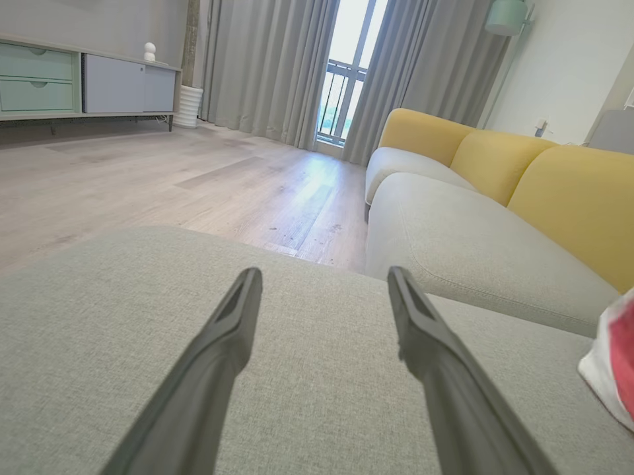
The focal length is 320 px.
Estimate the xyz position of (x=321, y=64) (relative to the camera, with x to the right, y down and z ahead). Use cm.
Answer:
(5.1, -178.5, 338.3)

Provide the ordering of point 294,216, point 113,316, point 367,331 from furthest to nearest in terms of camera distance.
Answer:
1. point 294,216
2. point 367,331
3. point 113,316

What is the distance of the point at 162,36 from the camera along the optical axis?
279.6 centimetres

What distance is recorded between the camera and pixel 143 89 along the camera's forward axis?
2249 millimetres

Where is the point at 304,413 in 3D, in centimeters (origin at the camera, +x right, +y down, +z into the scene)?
(-0.9, 11.6, 20.7)

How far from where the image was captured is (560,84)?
6.445 ft

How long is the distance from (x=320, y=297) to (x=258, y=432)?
167 mm

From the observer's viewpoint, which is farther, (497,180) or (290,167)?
(290,167)

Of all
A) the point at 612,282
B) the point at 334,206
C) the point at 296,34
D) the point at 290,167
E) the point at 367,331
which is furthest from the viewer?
the point at 296,34

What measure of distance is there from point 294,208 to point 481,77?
2694mm

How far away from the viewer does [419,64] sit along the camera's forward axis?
3252 mm

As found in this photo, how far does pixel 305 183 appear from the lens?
7.533ft

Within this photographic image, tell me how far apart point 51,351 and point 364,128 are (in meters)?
3.609

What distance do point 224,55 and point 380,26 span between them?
5.329 feet

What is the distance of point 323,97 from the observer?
361.6cm

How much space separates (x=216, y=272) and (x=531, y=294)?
0.565m

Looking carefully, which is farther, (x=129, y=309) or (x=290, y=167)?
(x=290, y=167)

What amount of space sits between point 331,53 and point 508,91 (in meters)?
1.800

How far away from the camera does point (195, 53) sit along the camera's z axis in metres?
2.932

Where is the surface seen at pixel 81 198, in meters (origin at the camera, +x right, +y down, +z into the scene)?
(-0.909, -0.150, 1.248)

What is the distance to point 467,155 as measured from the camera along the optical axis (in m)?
2.289

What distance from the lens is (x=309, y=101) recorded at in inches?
138.39
